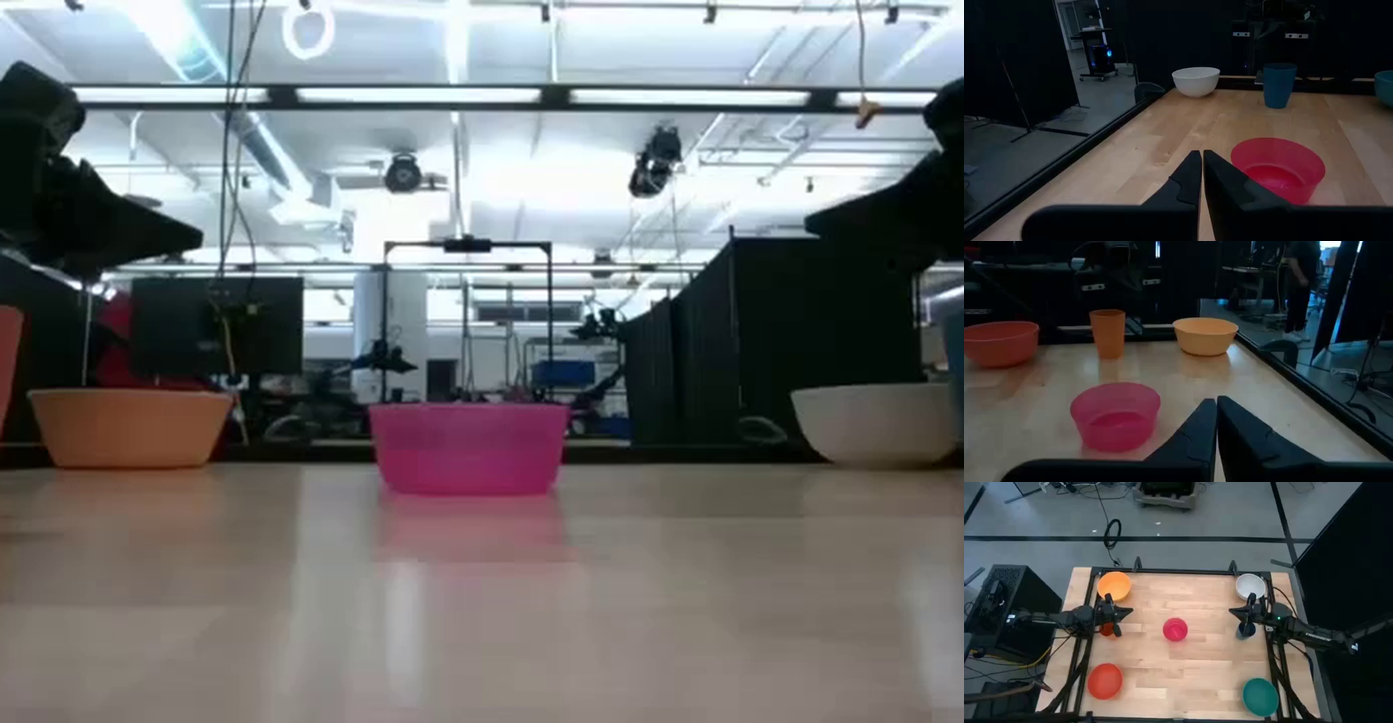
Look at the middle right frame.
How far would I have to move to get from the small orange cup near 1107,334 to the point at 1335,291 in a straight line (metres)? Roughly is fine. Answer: 3.2 metres
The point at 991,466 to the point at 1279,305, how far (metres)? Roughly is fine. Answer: 5.0 metres
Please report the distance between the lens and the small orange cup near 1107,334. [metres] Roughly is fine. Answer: 0.6 metres
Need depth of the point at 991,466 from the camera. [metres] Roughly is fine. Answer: 0.3 metres
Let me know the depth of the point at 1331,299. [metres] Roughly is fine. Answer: 3.0 metres
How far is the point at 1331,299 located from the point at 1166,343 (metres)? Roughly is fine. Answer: 3.0 metres
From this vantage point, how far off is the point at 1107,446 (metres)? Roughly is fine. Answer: 0.3 metres
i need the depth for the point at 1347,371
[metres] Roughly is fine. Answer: 2.8 metres
